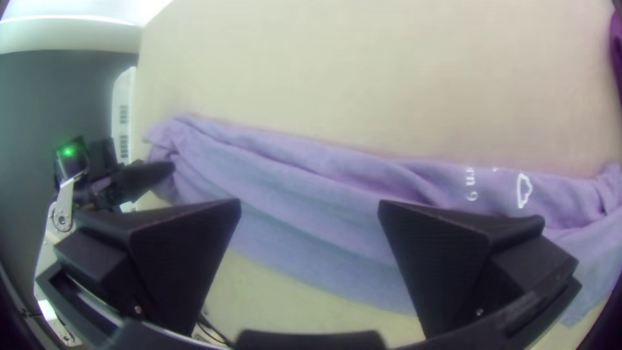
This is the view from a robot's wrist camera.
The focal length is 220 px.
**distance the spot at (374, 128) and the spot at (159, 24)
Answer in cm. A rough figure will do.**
It comes to 52 centimeters.

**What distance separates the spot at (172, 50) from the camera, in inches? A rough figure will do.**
Approximately 13 inches.

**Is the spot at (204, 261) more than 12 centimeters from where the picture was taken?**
No

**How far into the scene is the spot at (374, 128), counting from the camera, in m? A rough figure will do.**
Approximately 0.17 meters.

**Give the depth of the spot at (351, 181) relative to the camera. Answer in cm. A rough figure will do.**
15 centimeters, roughly.

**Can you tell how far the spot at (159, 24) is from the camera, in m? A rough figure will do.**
0.36 meters, roughly.

